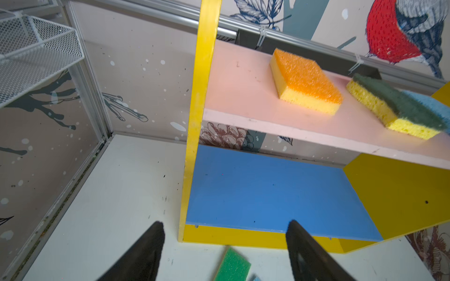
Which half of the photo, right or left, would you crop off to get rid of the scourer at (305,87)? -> Right.
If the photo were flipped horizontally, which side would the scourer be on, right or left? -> Left.
